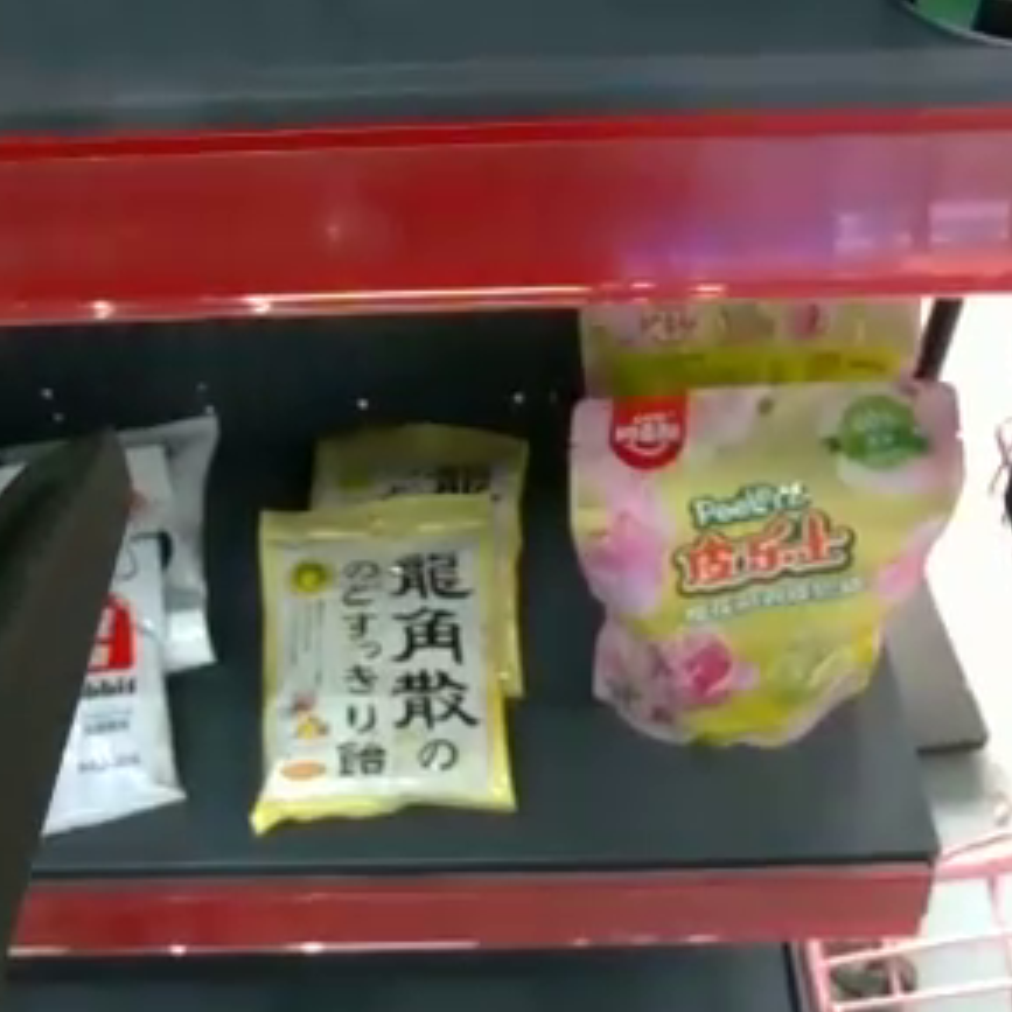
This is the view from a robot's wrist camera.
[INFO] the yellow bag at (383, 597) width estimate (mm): 121
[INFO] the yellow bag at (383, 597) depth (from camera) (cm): 62
